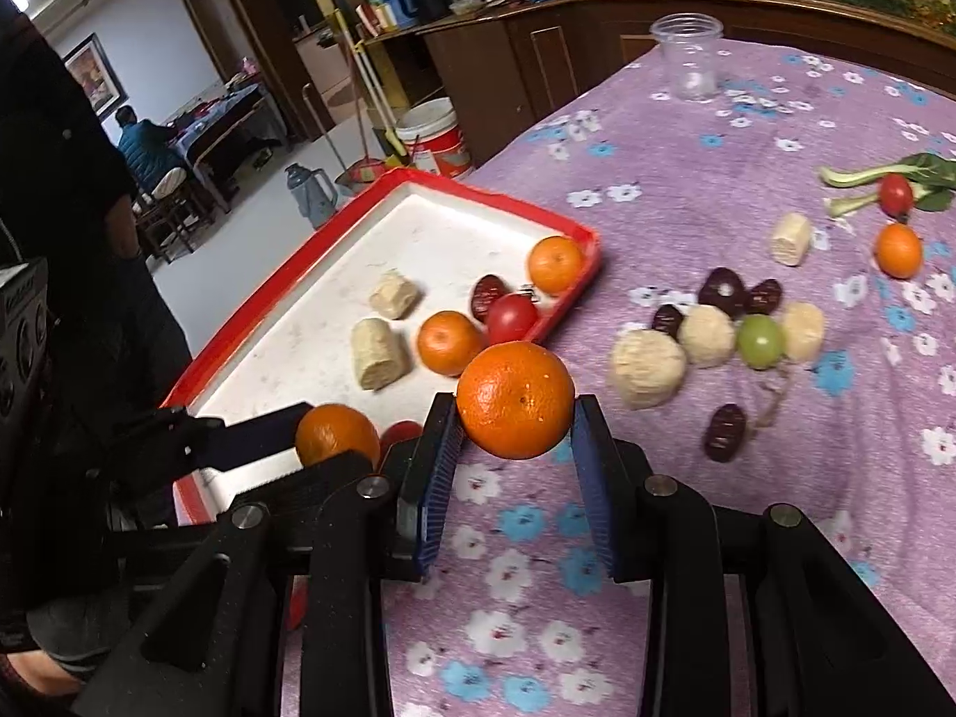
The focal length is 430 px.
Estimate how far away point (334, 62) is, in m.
3.75
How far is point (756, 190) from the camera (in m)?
0.28
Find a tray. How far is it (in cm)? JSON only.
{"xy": [283, 349], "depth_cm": 28.8}
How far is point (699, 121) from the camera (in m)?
0.37
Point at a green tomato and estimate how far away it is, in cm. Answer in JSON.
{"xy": [758, 336], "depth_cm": 18.7}
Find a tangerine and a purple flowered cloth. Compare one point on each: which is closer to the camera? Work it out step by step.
Tangerine: at (514, 396), depth ≈ 10.9 cm
Purple flowered cloth: at (541, 644), depth ≈ 13.7 cm
Comparison: 10.9 < 13.7
Closer to the camera: tangerine
